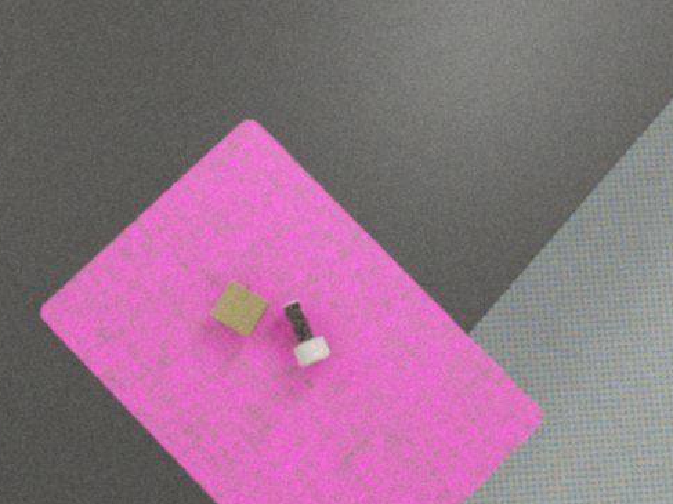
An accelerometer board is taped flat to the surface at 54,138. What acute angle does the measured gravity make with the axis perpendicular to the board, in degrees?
~0 degrees

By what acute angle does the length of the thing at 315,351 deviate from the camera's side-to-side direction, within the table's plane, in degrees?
~66 degrees

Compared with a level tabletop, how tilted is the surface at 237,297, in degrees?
~0 degrees

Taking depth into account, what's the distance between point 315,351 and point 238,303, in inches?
~3 in

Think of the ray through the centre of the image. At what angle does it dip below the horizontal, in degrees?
~79 degrees

